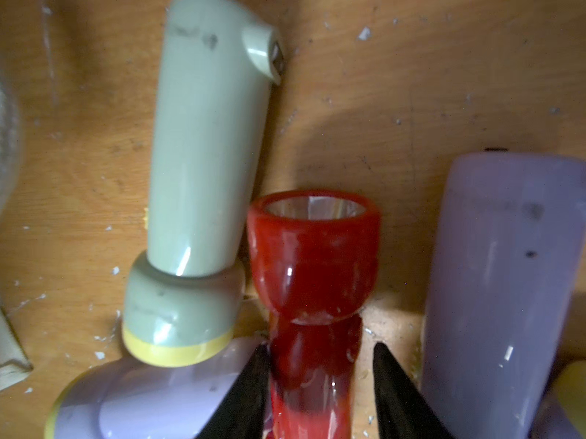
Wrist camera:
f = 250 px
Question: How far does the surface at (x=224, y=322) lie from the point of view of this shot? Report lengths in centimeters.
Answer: It's about 10 cm away.

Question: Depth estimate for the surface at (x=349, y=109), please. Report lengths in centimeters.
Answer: It's roughly 10 cm from the lens.

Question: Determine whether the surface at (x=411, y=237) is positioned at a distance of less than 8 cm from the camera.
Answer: No.

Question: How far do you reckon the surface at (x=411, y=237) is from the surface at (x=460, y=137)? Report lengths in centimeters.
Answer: About 4 cm, straight-line.

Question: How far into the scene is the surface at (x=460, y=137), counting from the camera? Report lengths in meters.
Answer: It's about 0.09 m away.

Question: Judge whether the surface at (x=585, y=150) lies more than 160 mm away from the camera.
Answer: No.

